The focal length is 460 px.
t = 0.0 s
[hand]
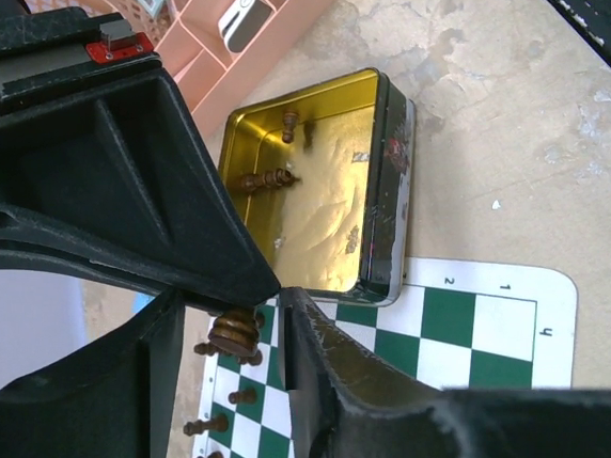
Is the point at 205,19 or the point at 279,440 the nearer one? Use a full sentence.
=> Comparing the point at 205,19 and the point at 279,440, the smaller distance from the camera belongs to the point at 279,440.
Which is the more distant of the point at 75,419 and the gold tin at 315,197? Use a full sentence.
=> Of the point at 75,419 and the gold tin at 315,197, the one sitting further away is the gold tin at 315,197.
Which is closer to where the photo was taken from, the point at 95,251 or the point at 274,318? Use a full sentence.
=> Of the point at 95,251 and the point at 274,318, the one in front from the camera's view is the point at 95,251.
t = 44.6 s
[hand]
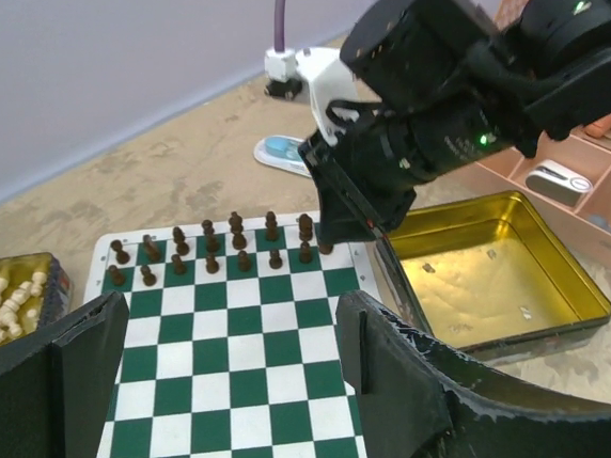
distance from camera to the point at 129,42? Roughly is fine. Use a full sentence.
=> The picture puts the point at 129,42 at a depth of 657 mm.
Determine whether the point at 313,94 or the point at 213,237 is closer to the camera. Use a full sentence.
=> Of the point at 313,94 and the point at 213,237, the camera is closer to the point at 313,94.
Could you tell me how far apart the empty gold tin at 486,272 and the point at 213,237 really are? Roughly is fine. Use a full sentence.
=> A string stretched from the empty gold tin at 486,272 to the point at 213,237 would measure 314 mm.
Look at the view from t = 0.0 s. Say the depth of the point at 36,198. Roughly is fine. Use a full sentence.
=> The range from the camera to the point at 36,198 is 125 mm.
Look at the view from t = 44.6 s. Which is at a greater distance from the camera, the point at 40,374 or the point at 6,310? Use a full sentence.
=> Out of the point at 40,374 and the point at 6,310, the one further from the camera is the point at 6,310.
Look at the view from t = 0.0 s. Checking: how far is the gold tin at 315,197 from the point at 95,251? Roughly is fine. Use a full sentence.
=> The estimated distance from the point at 95,251 to the gold tin at 315,197 is 305 mm.
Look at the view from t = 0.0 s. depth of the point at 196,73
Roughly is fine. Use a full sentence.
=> Relative to the camera, the point at 196,73 sits at a depth of 498 mm.
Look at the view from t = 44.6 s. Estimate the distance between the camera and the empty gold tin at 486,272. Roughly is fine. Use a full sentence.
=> The empty gold tin at 486,272 is at a depth of 530 mm.
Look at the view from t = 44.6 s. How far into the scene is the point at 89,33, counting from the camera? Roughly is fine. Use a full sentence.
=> Looking through the camera, the point at 89,33 is about 610 mm away.
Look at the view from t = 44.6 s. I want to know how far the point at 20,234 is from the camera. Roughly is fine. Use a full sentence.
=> The point at 20,234 lies at roughly 578 mm from the camera.
